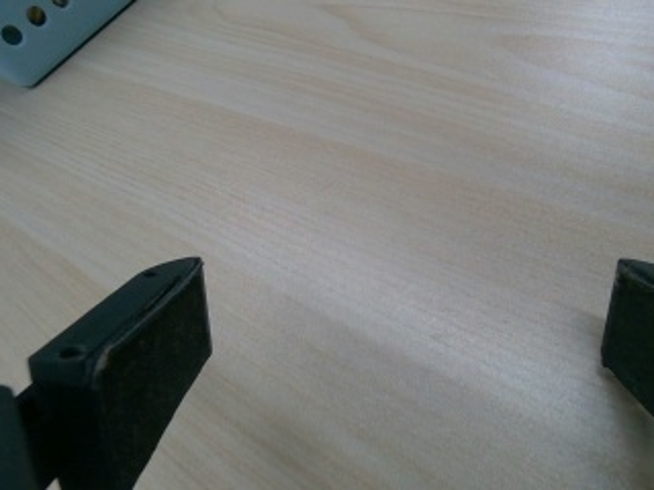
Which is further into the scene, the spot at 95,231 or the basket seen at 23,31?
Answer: basket seen at 23,31
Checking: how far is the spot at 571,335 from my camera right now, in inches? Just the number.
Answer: 4.0
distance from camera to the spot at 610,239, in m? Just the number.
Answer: 0.111
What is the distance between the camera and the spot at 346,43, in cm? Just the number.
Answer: 18.4
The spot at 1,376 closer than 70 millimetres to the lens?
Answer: No
